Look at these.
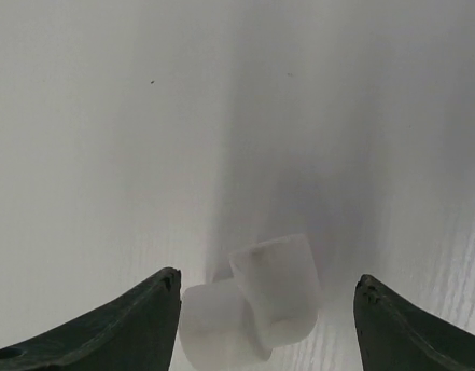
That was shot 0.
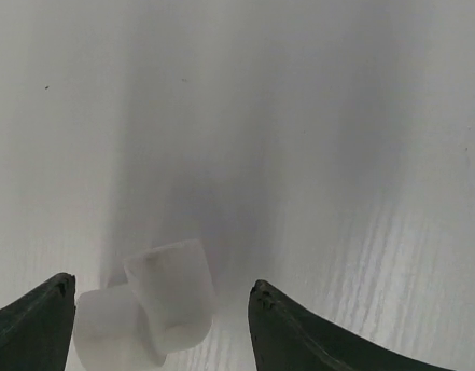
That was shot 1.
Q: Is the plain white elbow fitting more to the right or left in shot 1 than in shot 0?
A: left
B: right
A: A: left
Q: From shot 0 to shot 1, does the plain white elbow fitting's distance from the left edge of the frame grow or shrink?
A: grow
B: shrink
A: B: shrink
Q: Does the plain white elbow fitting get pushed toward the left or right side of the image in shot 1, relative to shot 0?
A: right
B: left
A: B: left
